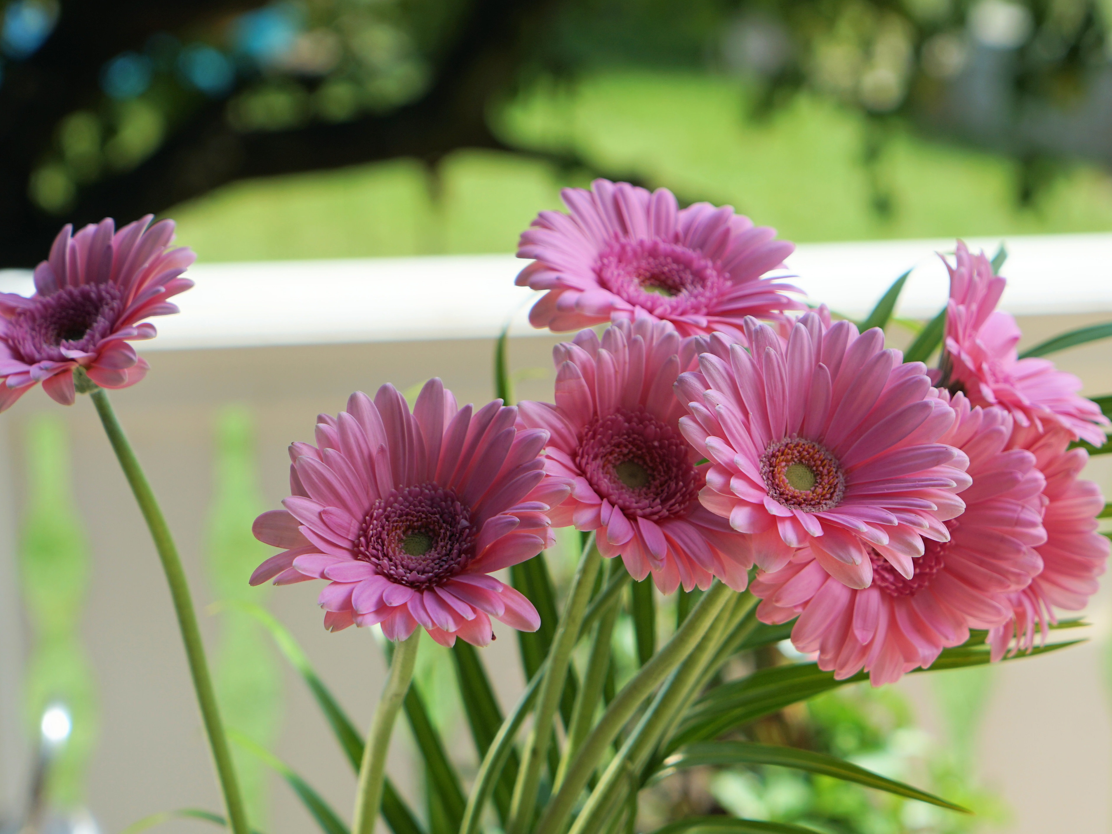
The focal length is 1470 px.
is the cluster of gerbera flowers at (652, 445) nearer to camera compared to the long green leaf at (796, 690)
Yes.
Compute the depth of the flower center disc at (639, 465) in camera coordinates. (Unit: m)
Approximately 0.440 metres.
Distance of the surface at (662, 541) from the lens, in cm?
Approximately 41.5 centimetres.
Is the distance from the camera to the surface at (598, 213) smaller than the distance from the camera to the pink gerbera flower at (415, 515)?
No.
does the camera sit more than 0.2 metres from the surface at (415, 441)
Yes.
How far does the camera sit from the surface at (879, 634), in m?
Approximately 0.438 metres.
